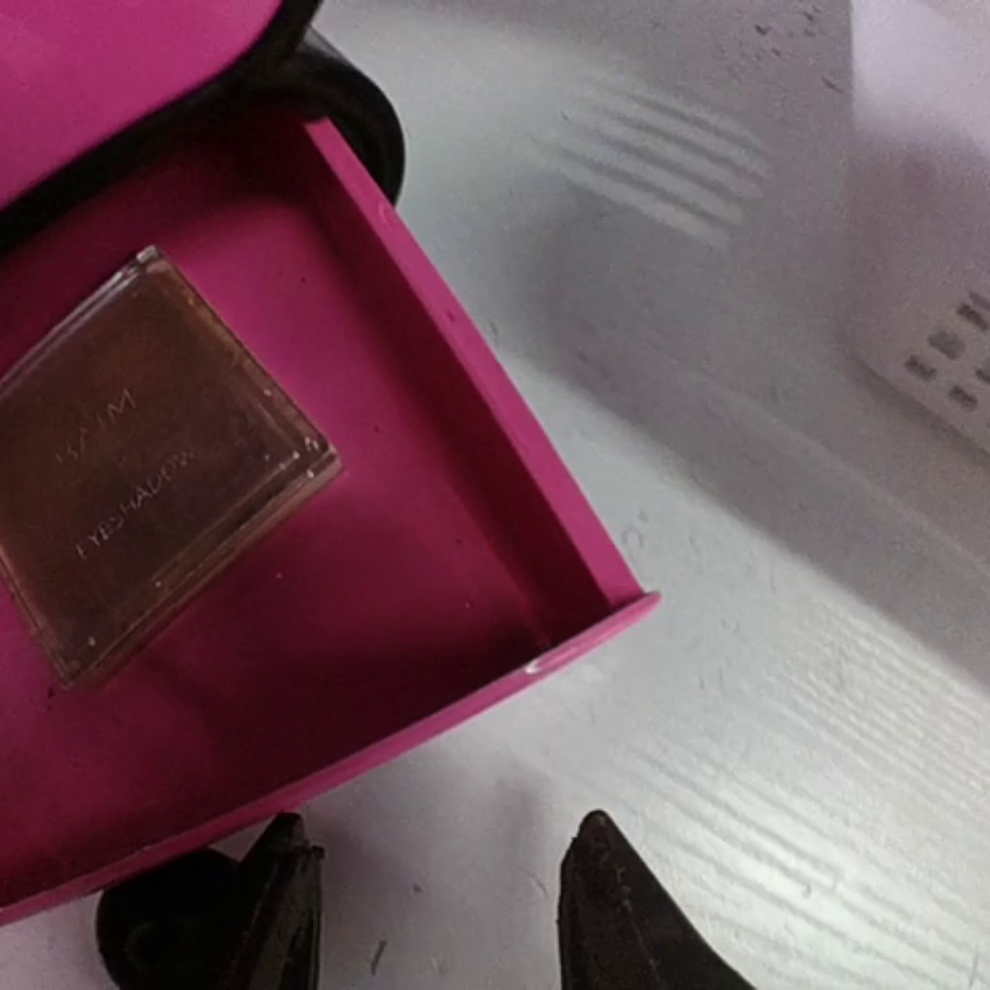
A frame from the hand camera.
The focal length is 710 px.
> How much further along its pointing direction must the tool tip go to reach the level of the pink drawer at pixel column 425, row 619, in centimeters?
~3.4 centimeters
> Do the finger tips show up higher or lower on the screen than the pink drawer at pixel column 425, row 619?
lower
